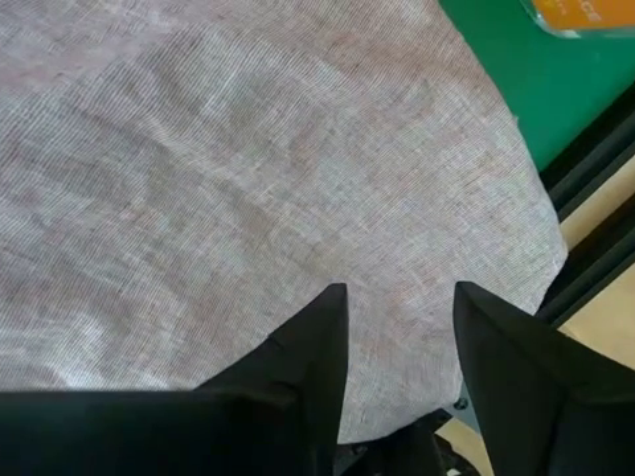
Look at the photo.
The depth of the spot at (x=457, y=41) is 17.4 centimetres.
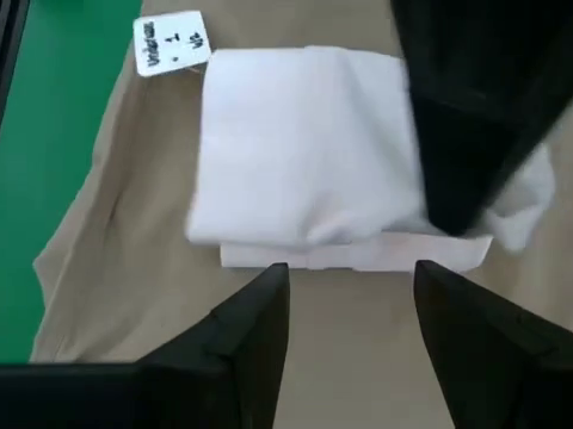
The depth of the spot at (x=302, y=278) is 19.1 centimetres.
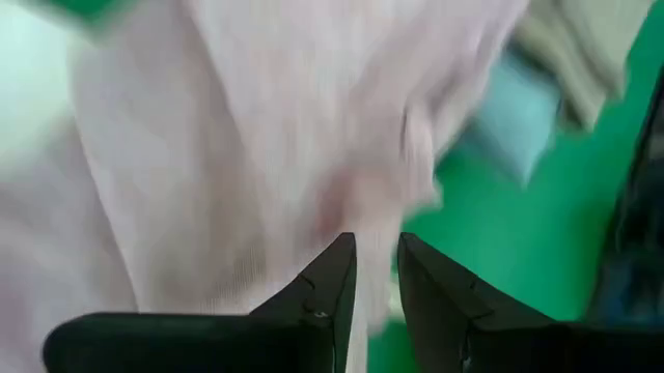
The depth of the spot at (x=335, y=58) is 15.3 centimetres.
